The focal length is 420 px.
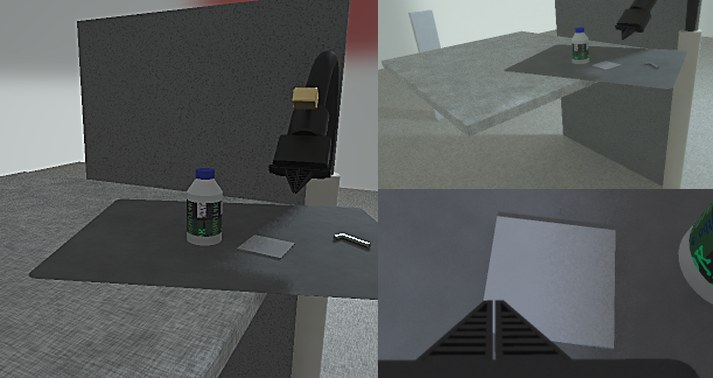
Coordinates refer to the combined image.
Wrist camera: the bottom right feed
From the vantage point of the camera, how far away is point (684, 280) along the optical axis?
24.2cm

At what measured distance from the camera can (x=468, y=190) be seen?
0.250 meters

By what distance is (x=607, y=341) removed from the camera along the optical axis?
0.221m

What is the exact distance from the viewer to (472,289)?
0.743ft

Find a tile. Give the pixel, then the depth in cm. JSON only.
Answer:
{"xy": [555, 278], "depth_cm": 23.1}
